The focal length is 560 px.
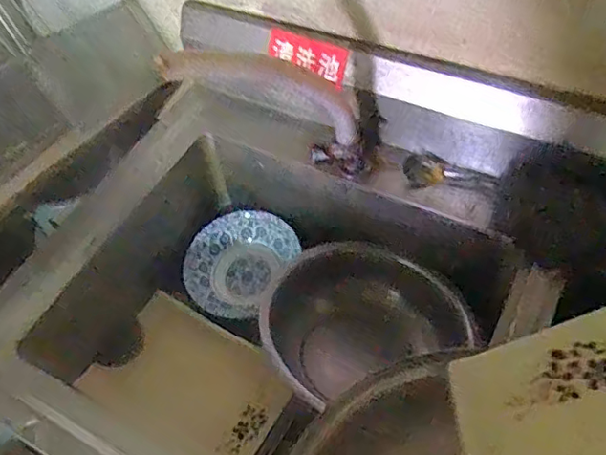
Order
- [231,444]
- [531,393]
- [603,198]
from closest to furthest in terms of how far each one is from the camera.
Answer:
[531,393]
[603,198]
[231,444]

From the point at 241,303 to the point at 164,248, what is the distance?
15.3 cm

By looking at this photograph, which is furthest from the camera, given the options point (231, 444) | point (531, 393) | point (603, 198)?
point (231, 444)

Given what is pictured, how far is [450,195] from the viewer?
78.1cm

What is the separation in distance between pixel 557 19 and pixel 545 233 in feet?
0.862

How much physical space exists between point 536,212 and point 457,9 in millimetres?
277

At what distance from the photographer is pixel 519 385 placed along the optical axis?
446 millimetres

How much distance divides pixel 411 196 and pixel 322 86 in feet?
0.650

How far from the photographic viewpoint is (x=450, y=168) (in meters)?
0.775

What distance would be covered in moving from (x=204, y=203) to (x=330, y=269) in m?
0.248

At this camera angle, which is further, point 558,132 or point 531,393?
point 558,132

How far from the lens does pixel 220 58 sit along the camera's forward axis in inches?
35.04

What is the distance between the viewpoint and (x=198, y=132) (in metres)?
0.887

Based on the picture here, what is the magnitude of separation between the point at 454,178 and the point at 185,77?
18.38 inches

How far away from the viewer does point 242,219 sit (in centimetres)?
95.6

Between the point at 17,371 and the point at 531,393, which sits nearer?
the point at 531,393

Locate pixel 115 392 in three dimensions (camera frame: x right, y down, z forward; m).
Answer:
(-0.269, 0.236, 0.805)

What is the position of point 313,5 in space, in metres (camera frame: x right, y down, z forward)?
(0.015, -0.301, 0.760)

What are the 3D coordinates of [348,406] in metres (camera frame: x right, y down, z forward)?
(0.039, 0.156, 0.488)

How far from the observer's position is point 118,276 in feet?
2.803

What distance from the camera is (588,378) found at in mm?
414

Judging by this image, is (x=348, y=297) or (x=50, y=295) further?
(x=348, y=297)

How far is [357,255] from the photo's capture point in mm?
836
